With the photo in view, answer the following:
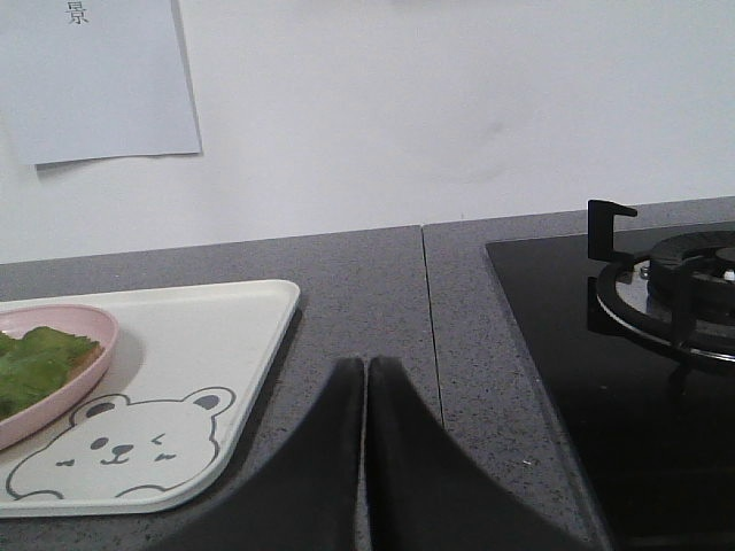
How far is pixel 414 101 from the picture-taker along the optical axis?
0.642 meters

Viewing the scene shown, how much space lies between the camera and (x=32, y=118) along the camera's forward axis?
662 millimetres

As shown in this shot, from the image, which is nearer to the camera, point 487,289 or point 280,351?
point 280,351

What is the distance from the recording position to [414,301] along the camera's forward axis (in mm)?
484

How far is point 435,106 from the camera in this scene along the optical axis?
0.643 m

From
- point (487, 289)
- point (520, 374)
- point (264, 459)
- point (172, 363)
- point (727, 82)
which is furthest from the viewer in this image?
point (727, 82)

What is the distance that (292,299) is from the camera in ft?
1.651

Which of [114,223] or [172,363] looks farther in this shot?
[114,223]

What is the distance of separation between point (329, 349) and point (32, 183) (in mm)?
490

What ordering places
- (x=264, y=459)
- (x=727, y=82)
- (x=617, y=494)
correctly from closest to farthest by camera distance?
1. (x=617, y=494)
2. (x=264, y=459)
3. (x=727, y=82)

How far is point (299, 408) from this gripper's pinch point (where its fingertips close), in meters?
0.243

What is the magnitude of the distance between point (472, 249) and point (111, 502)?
1.342 feet

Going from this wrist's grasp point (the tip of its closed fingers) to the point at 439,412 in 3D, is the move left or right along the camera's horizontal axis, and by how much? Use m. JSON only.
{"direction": "right", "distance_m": 0.043}

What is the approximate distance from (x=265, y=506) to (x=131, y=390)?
36.1 centimetres

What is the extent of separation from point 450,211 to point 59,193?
0.475 metres

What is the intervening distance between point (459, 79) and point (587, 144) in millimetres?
164

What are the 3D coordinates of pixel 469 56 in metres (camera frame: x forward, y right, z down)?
(0.623, 0.113, -0.216)

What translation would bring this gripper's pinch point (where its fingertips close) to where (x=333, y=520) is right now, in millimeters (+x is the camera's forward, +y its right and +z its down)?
(-57, -4, -1)

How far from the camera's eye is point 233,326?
470 millimetres

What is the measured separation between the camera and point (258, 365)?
40.3cm

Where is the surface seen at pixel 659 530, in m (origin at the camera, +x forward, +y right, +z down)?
(0.235, 0.121, 0.114)

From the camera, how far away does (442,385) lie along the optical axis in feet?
1.173

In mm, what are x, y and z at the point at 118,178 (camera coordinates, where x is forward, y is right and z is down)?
(687, -296, -92)

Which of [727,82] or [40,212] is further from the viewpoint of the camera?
[40,212]

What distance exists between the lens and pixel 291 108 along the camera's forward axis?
0.651 meters

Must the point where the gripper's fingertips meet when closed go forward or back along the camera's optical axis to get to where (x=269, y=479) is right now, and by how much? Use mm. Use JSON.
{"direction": "back", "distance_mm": 47}

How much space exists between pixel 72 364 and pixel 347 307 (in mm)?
209
